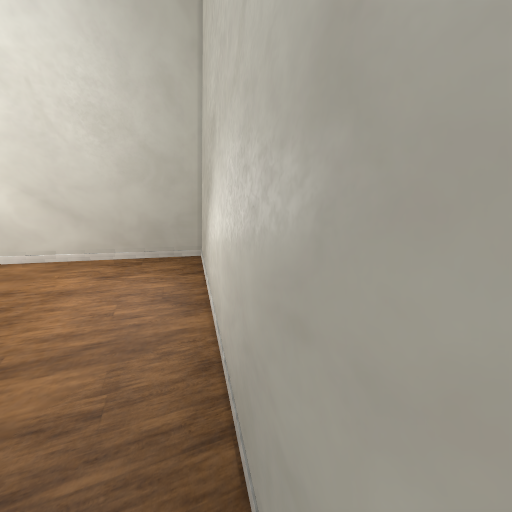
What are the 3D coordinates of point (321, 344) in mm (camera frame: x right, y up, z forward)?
(116, -157, 357)

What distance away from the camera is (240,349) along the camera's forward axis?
90.2cm

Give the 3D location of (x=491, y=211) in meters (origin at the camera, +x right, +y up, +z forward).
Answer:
(0.181, 0.034, 0.155)

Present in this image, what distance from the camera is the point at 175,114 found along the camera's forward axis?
174.4cm

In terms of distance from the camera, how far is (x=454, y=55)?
0.560 feet

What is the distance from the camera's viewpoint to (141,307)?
5.389 ft

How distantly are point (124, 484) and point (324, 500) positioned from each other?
936 mm

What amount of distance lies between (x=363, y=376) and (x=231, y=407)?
1091mm

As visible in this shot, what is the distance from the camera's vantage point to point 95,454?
88.5 cm

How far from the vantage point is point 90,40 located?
1.40 meters

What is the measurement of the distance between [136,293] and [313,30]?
1970 millimetres

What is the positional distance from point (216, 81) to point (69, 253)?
2096 millimetres

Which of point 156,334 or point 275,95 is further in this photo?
point 156,334

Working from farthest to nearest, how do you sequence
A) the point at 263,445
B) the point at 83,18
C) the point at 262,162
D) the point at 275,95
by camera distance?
the point at 83,18
the point at 263,445
the point at 262,162
the point at 275,95

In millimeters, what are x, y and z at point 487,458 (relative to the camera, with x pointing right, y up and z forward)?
(187, -164, 163)

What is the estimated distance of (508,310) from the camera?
0.488 ft

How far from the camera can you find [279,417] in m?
0.54

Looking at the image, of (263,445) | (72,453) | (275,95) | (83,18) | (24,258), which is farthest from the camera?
(24,258)

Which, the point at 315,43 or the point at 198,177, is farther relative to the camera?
the point at 198,177

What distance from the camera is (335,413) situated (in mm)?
331

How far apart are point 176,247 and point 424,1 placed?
2.41 metres

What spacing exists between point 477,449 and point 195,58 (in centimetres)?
235.8
